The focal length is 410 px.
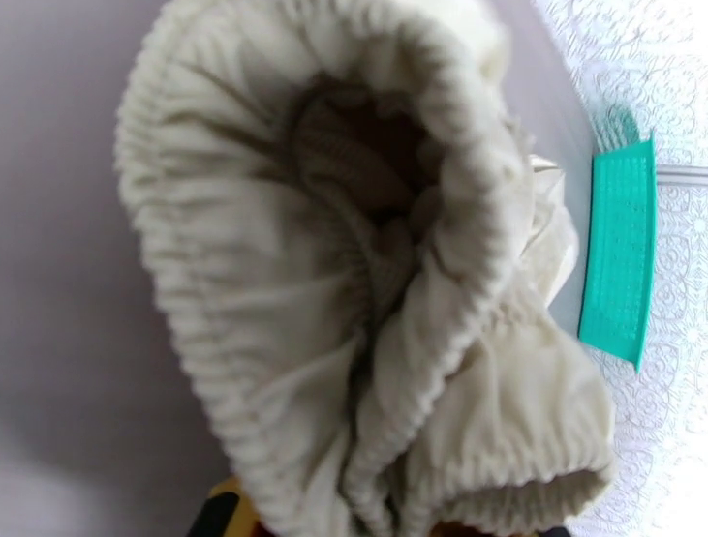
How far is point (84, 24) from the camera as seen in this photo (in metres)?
0.073

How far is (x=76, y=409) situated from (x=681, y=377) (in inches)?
33.18

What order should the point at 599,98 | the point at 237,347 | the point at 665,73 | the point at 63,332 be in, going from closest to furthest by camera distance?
1. the point at 237,347
2. the point at 63,332
3. the point at 665,73
4. the point at 599,98

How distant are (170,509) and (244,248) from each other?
105 mm

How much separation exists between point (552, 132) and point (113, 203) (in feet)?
1.307

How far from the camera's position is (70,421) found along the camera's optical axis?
82 mm

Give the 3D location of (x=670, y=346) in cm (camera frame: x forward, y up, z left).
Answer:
(57.0, -15.2, -59.3)

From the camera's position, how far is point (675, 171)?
22.38 inches

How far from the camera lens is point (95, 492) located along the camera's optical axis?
8.5 centimetres

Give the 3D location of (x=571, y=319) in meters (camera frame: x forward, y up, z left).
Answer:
(0.484, -0.070, -0.290)

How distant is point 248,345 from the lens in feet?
0.182

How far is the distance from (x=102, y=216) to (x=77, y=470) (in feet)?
0.237

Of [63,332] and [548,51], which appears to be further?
[548,51]

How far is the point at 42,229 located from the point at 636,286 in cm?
58.4

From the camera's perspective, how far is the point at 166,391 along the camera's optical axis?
0.346 ft

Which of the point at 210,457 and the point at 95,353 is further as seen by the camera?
the point at 210,457

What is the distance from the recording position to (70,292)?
83 mm

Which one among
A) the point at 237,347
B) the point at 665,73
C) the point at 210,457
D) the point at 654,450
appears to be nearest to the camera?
the point at 237,347

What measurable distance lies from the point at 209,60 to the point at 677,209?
85.8 cm

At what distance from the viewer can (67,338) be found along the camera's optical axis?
82 millimetres

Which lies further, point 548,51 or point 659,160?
point 659,160

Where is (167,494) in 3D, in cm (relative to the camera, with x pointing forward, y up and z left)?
(10.4, -7.3, 6.0)

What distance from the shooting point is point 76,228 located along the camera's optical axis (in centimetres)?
8.3
